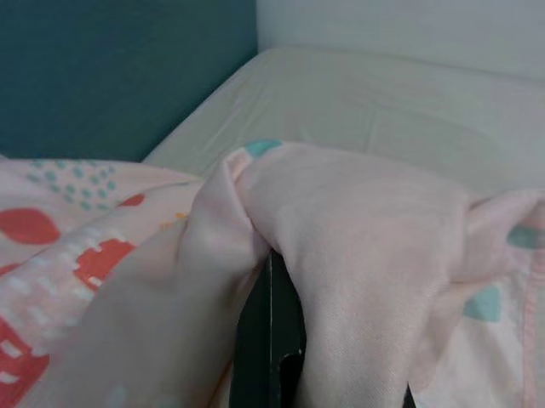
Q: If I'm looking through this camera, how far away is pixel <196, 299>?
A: Somewhere near 9.5 centimetres.
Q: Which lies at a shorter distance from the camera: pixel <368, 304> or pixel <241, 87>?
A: That's pixel <368, 304>.
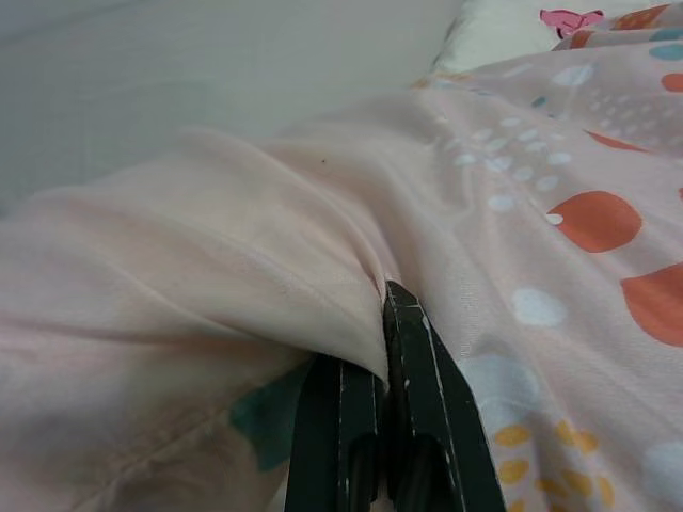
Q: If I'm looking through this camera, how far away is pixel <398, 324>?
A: Somewhere near 8.1 centimetres.
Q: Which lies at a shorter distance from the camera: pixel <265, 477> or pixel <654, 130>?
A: That's pixel <265, 477>.
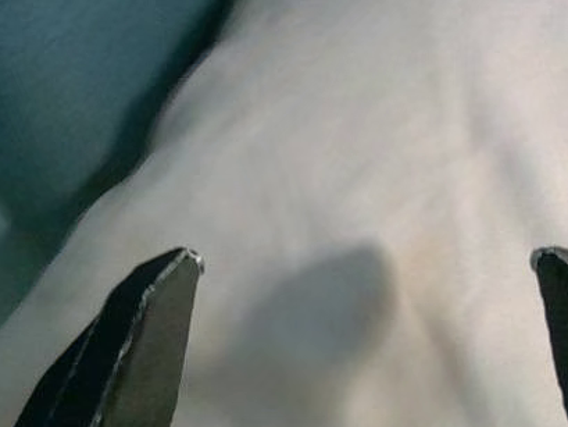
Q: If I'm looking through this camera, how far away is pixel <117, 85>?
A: Somewhere near 24.5 centimetres.
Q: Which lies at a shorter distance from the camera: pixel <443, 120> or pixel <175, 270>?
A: That's pixel <175, 270>.
